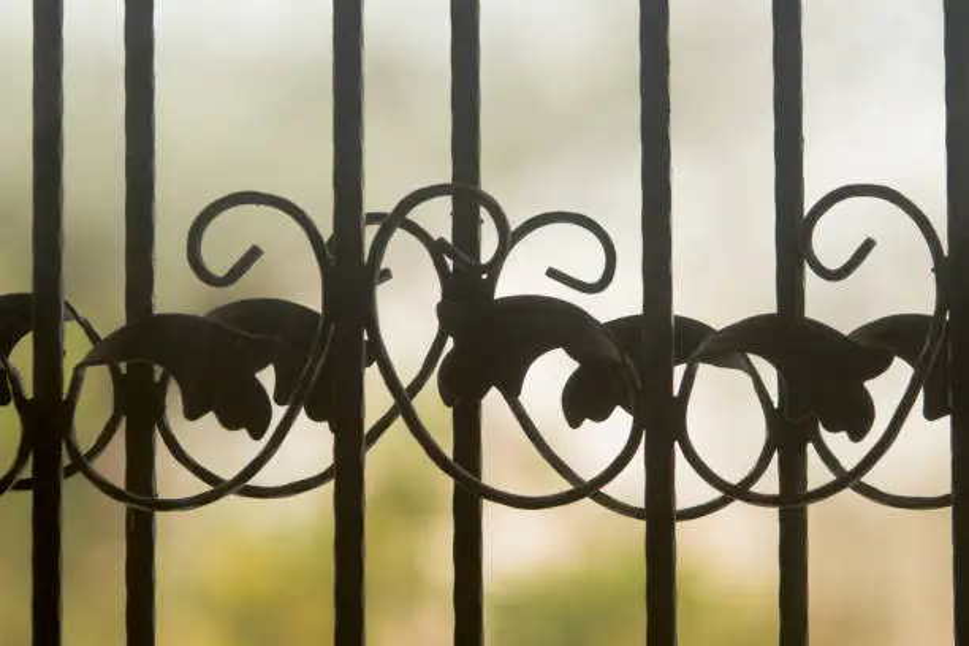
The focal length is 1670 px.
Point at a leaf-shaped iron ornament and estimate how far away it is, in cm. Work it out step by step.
Pixel: (809, 368)
Endpoints: (727, 326), (873, 402)
Apparent span = sqrt((873 - 727)**2 + (402 - 326)**2) = 165 px
Physical span ~ 7.0 cm
Distance from the camera = focal length * physical span / apparent span = 1670 * 7.0 / 165 = 70.8 cm
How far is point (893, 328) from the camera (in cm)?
74.2
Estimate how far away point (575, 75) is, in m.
0.824
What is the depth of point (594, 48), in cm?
82.7
